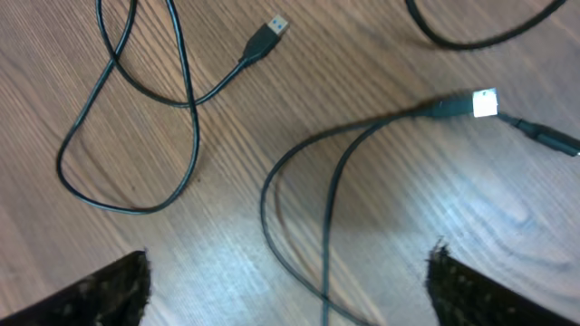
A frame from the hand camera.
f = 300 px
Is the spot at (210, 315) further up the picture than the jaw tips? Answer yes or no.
No
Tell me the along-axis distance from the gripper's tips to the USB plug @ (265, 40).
17.7 cm
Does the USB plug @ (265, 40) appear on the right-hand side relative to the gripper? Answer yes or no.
No
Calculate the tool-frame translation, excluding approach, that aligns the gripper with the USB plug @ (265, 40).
Left: 2.0 cm / up: 5.8 cm
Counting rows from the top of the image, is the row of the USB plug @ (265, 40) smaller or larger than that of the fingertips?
Smaller
